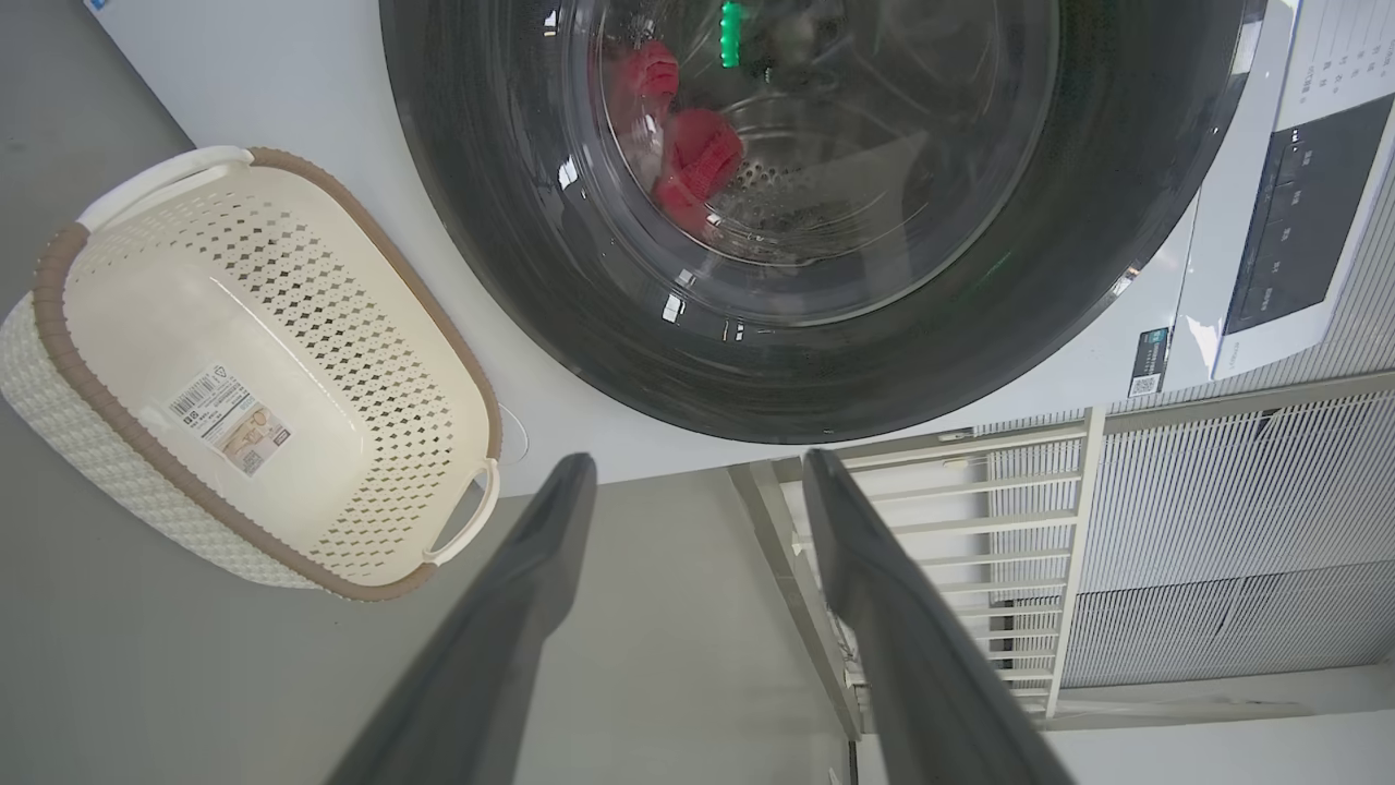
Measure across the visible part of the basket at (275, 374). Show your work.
Physical size ≈ 25.7 cm
Endpoints: (141, 517), (395, 248)
Size in pixels = √((395 - 141)² + (517 - 248)²) = 370 px
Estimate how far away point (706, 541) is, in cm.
144.2
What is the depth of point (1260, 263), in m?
0.37
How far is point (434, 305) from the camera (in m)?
0.47
